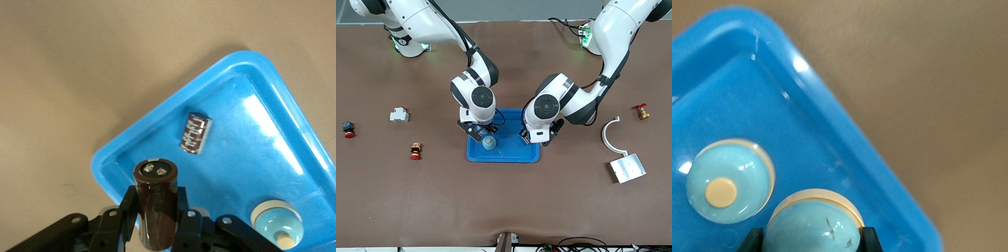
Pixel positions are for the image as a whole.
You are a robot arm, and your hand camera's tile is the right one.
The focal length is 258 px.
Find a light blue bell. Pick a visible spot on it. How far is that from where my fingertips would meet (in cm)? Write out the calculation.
Where the fingertips would meet: at (812, 238), depth ≈ 16.4 cm
Light blue bell: at (811, 249), depth ≈ 12.6 cm
Ahead = object depth - fingertip depth = 12.6 - 16.4 = -3.8 cm
Right of the fingertips ≈ 0.2 cm
Down from the fingertips ≈ -0.8 cm
Distance = sqrt(ahead^2 + right^2 + down^2) = sqrt((-3.8)^2 + 0.2^2 + (-0.8)^2) = 3.9 cm
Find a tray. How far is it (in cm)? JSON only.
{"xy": [881, 177], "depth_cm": 19.6}
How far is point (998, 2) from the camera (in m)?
0.226
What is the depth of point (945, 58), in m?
0.225
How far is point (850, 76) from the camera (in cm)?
21.6
